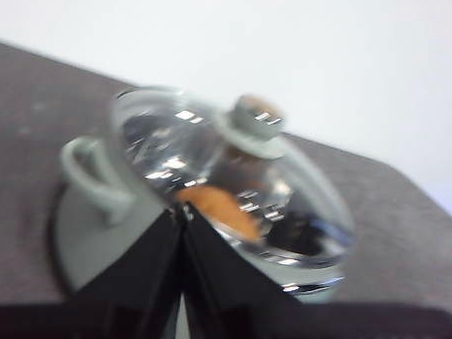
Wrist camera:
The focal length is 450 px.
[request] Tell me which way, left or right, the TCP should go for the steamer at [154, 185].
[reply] left
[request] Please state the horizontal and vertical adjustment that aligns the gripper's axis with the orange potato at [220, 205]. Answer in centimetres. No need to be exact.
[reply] 3 centimetres right, 13 centimetres down
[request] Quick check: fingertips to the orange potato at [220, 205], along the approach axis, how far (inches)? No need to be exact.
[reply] approx. 9 inches
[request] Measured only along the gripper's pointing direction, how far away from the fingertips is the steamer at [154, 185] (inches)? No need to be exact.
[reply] approx. 6 inches
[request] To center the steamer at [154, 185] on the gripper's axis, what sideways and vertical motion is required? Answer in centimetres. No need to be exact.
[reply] 2 centimetres left, 8 centimetres down
